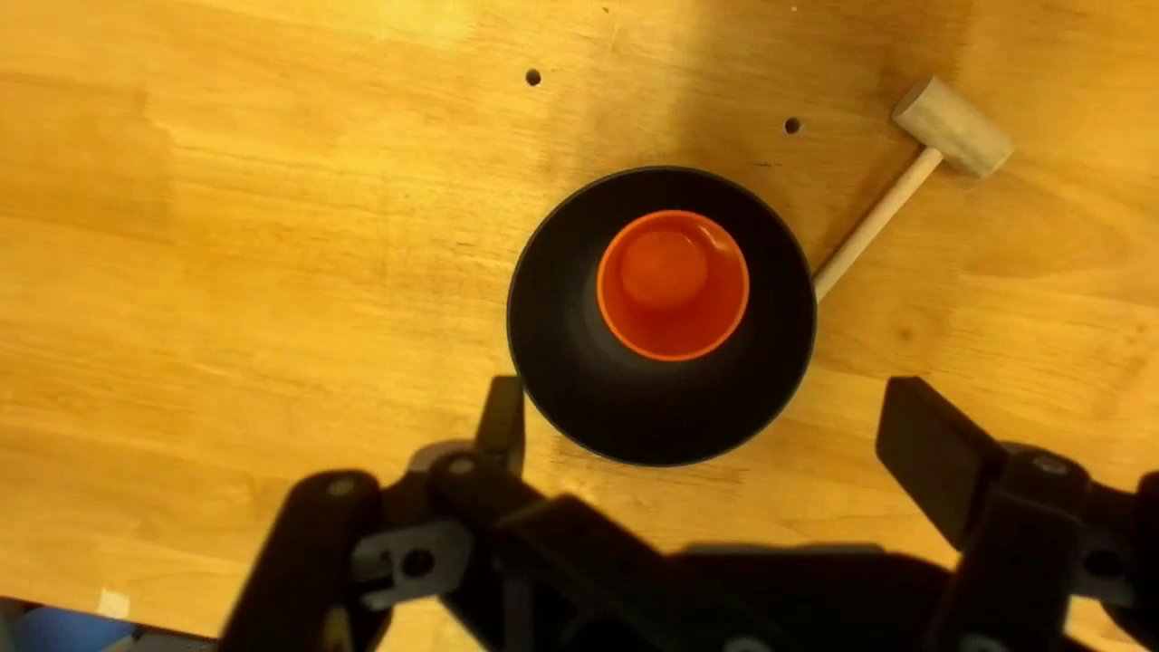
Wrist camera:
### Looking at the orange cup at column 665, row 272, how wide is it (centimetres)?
9.2 centimetres.

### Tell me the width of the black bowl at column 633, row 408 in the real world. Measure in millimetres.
172 millimetres.

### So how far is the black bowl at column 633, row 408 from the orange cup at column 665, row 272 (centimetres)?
9.1 centimetres.

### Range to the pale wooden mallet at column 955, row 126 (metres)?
0.369 metres.

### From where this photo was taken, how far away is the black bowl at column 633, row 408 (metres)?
0.430 metres.

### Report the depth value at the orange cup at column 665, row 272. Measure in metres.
0.427 metres.

